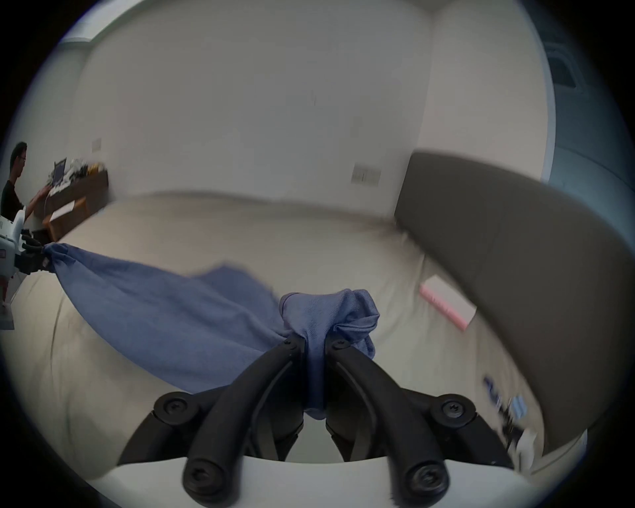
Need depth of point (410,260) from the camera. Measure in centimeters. Maybe 73.7 cm.
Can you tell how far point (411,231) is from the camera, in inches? 38.0 in from the camera.
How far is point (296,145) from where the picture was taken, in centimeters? Looks like 94.6 cm.
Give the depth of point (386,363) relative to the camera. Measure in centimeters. Around 32.4 cm.
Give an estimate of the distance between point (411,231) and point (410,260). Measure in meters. Straight line: 0.306 m.
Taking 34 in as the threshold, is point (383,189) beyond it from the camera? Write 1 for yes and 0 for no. 1
